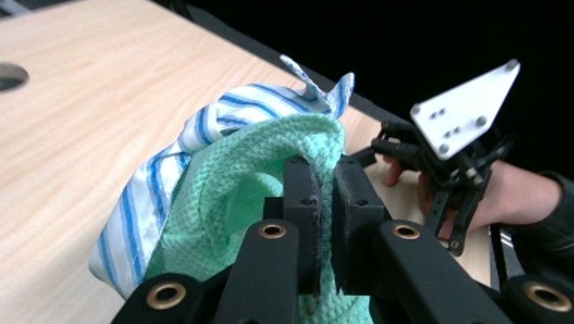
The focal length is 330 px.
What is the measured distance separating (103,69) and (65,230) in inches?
8.05

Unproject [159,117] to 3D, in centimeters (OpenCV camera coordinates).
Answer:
(-13.4, -4.7, 34.0)

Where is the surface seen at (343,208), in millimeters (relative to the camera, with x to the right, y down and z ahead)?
(14, 11, 80)

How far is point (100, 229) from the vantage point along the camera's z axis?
0.247 meters

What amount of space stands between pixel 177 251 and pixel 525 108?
1.226 metres

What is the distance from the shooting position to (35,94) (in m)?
0.314

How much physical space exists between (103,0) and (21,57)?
0.544 ft

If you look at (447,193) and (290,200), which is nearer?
(290,200)

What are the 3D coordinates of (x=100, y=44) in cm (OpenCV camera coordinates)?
(-22.6, -14.3, 39.2)

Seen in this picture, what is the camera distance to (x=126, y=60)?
0.386 m

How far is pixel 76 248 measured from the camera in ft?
0.765

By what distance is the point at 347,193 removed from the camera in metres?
0.082

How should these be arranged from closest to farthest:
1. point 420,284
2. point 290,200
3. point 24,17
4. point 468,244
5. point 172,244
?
point 420,284 < point 290,200 < point 172,244 < point 468,244 < point 24,17

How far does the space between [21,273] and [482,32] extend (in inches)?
45.60

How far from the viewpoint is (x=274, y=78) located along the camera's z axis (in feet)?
1.471

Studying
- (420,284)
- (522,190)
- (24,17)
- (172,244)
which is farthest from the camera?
(24,17)

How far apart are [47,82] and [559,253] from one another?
54.0 centimetres

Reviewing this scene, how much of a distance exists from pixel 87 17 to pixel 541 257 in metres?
0.607

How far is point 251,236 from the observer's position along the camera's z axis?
2.74 inches

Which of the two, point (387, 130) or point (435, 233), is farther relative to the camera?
point (387, 130)

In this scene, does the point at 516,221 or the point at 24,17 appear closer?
the point at 516,221

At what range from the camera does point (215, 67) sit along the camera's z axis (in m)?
0.427

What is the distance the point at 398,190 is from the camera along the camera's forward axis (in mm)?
371
